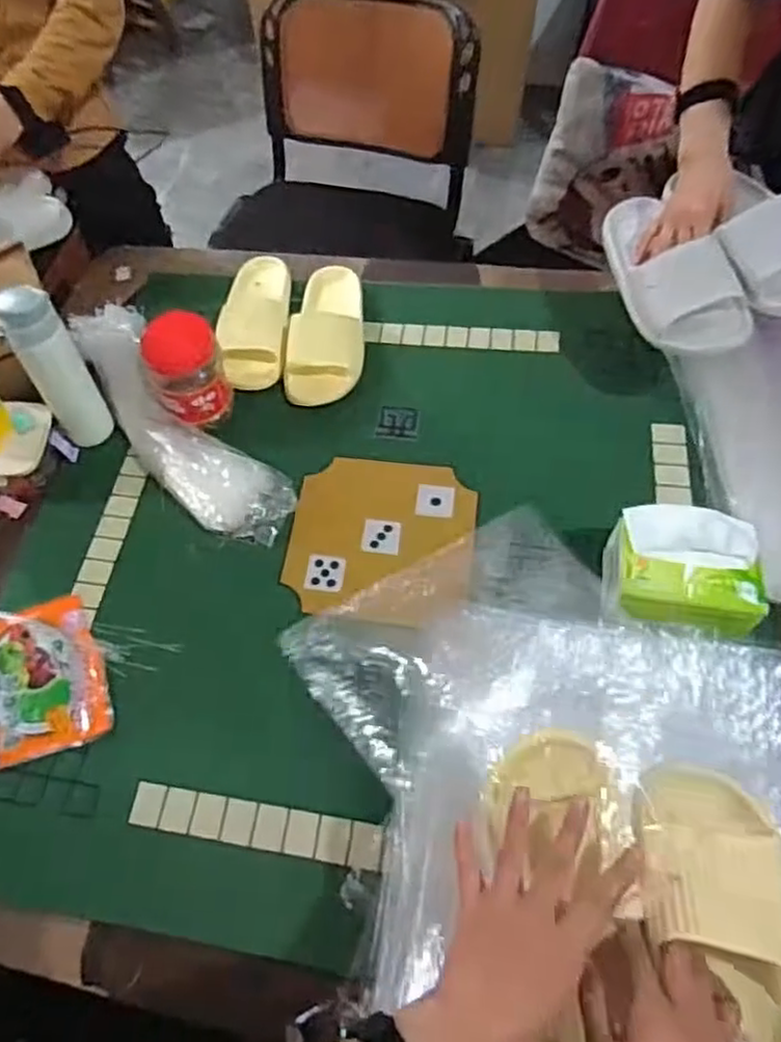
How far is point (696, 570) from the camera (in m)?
0.682
